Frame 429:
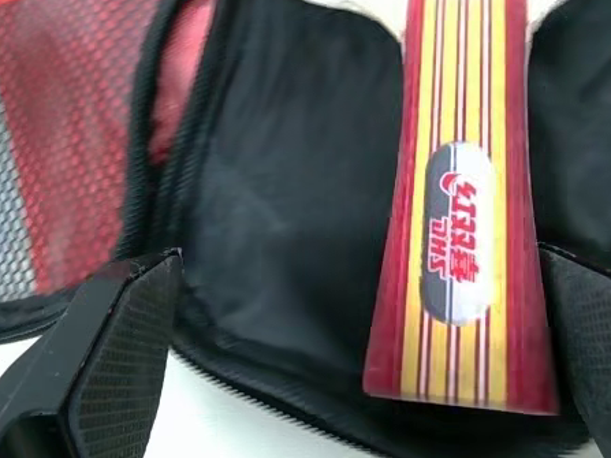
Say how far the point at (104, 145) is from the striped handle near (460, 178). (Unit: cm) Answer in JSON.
{"estimate_cm": 9.8}
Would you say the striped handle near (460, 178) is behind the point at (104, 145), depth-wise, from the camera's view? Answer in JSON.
{"estimate": false}
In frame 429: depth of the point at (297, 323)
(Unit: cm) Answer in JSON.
{"estimate_cm": 11.8}
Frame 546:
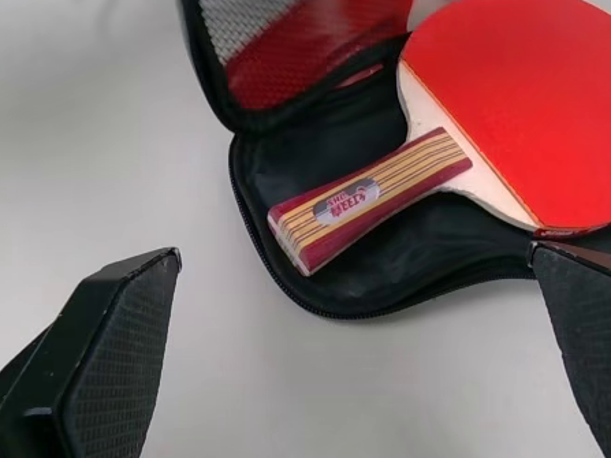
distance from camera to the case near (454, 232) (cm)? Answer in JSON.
{"estimate_cm": 23.8}
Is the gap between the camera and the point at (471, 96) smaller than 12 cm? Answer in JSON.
{"estimate": false}
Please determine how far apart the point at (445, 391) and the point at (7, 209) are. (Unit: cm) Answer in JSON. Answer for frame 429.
{"estimate_cm": 13.6}
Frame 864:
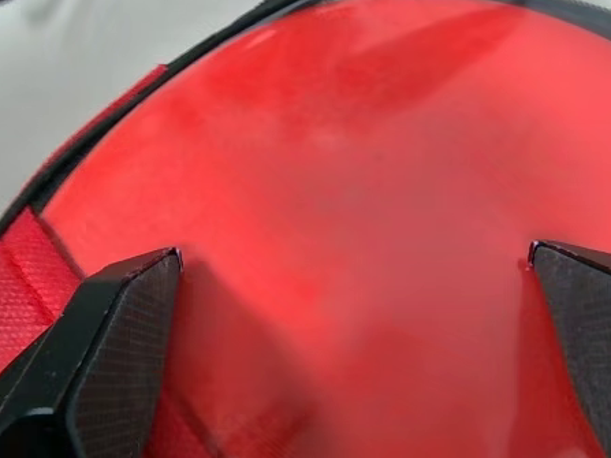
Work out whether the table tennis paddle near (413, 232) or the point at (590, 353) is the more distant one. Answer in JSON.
{"estimate": "table tennis paddle near (413, 232)"}
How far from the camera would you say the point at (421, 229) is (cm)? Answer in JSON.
{"estimate_cm": 10.9}
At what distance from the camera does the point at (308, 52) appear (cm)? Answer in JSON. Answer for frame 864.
{"estimate_cm": 12.9}
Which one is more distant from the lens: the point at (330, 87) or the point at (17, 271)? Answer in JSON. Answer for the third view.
{"estimate": "point at (330, 87)"}
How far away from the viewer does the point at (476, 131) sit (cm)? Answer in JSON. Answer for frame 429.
{"estimate_cm": 10.2}
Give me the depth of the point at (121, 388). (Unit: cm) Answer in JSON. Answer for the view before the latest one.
{"estimate_cm": 7.4}
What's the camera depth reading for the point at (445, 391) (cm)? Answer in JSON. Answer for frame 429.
{"estimate_cm": 9.0}
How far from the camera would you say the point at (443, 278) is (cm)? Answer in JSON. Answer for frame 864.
{"estimate_cm": 10.4}
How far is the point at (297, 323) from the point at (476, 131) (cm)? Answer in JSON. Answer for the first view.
{"estimate_cm": 5.4}
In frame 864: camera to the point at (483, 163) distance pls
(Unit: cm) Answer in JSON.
{"estimate_cm": 11.5}
